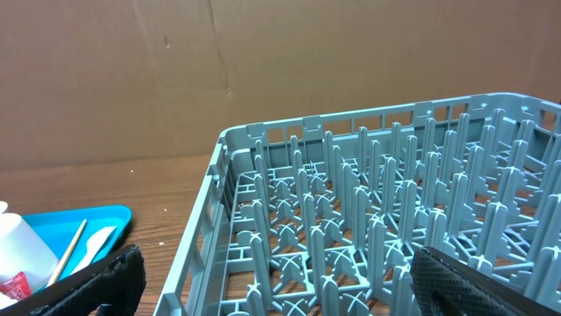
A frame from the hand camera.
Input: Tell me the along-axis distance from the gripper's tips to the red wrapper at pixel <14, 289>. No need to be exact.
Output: 0.14m
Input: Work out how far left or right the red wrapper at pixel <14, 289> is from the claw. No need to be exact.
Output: 0.28m to the left
